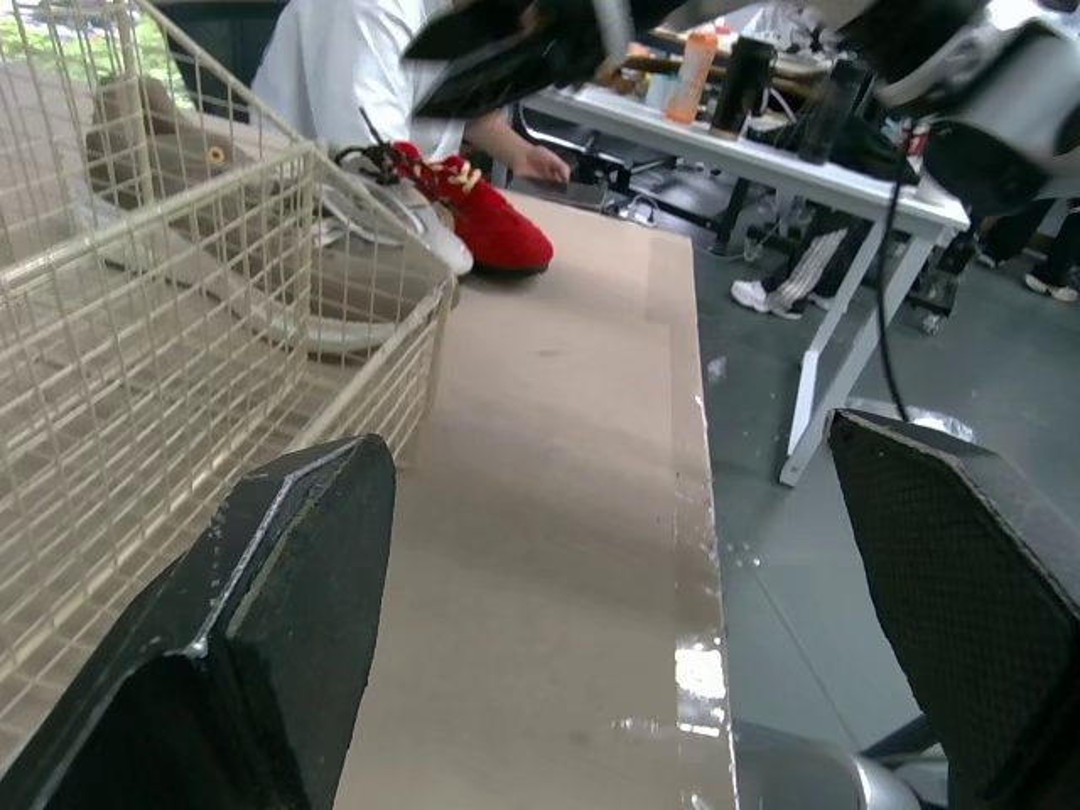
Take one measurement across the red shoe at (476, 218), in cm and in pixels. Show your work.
Physical size: about 14.1 cm
Opposite edges: (401, 143), (532, 274)
Size in pixels = sqrt((532 - 401)^2 + (274 - 143)^2) = 185 px
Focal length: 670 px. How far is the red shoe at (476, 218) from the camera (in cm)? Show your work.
Depth = focal length * physical size / size in pixels = 670 * 14.1 / 185 = 51.1 cm
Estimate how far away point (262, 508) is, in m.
0.07
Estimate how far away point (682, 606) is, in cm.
28.1
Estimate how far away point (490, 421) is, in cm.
35.7
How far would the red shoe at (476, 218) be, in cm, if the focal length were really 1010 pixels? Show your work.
Depth = focal length * physical size / size in pixels = 1010 * 14.1 / 185 = 77.0 cm
